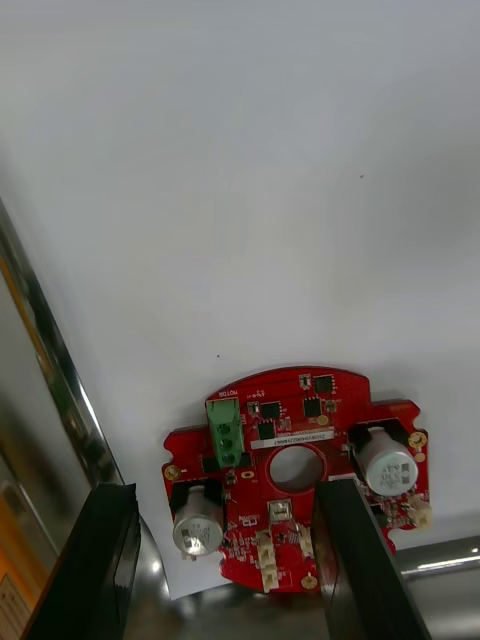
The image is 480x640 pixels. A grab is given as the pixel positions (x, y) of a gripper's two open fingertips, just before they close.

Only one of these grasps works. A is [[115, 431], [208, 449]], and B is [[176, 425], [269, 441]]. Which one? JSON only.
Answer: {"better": "B", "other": "finger_hits_object"}

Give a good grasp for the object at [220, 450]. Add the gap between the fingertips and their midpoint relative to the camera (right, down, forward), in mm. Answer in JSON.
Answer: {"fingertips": [[162, 450], [297, 411]], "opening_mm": 46, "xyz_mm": [0, 39, 127]}

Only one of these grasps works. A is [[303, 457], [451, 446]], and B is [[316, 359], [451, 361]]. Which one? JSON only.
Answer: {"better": "A", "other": "misses"}

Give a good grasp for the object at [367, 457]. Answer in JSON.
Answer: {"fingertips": [[324, 485], [436, 424]]}

